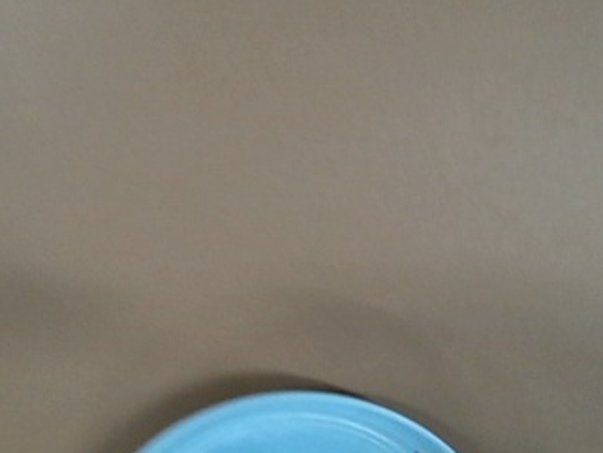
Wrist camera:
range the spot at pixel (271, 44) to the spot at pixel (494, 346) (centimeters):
17.0
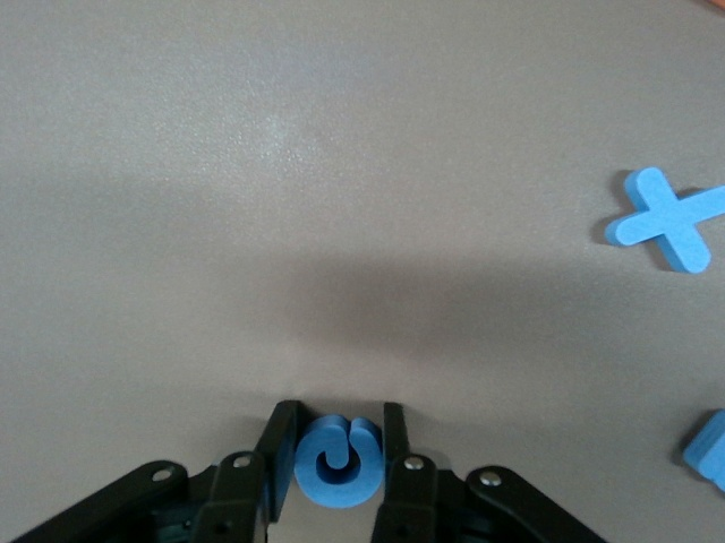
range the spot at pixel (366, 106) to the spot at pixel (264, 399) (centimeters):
10.7
